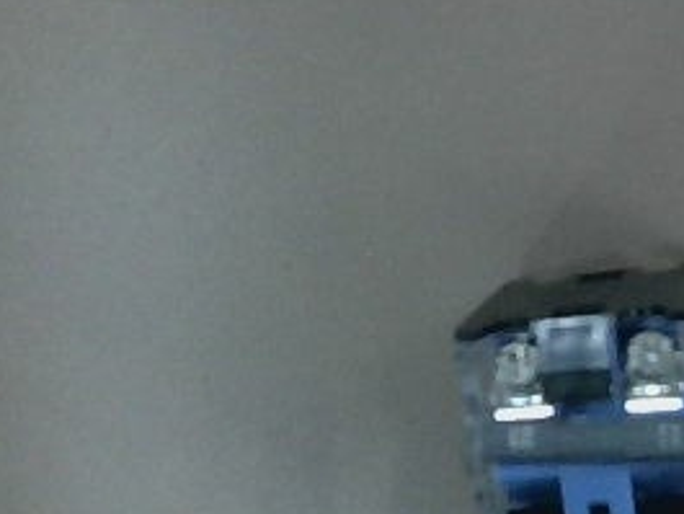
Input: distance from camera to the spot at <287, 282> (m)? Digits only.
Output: 0.184
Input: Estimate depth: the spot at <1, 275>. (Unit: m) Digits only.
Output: 0.199
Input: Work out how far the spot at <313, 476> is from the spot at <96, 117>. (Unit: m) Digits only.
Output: 0.064
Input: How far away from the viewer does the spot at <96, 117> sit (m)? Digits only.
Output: 0.189
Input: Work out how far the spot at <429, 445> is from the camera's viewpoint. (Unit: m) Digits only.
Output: 0.180
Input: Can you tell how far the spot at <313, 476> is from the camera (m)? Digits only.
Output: 0.187
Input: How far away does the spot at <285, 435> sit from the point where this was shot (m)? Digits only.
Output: 0.188
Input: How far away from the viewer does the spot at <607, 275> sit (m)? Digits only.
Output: 0.163
